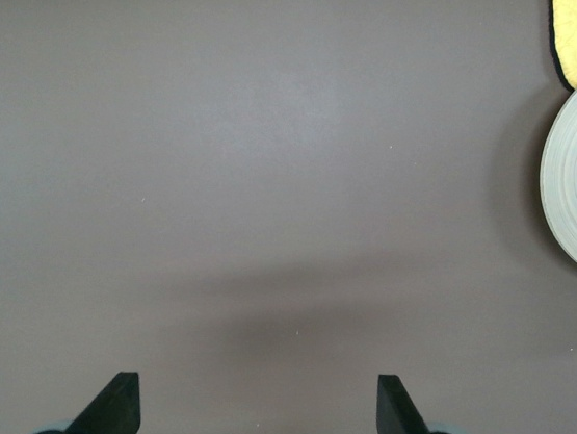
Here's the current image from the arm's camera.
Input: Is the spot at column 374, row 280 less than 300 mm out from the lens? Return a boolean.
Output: False
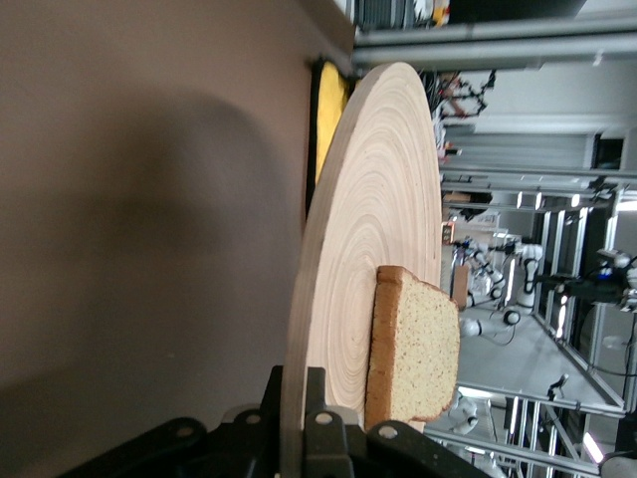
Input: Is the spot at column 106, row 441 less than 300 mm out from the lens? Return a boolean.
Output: True
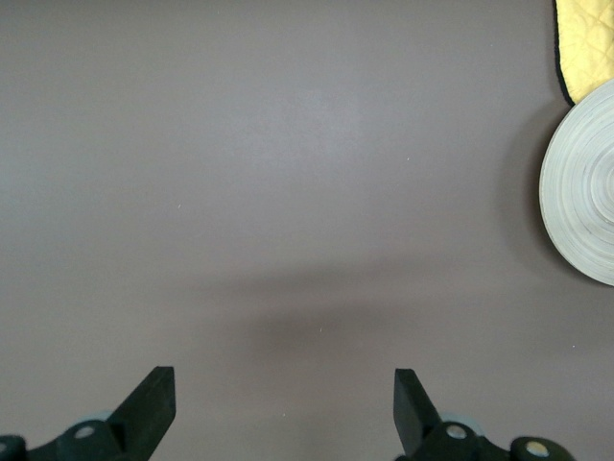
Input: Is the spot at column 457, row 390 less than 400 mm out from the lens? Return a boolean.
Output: False
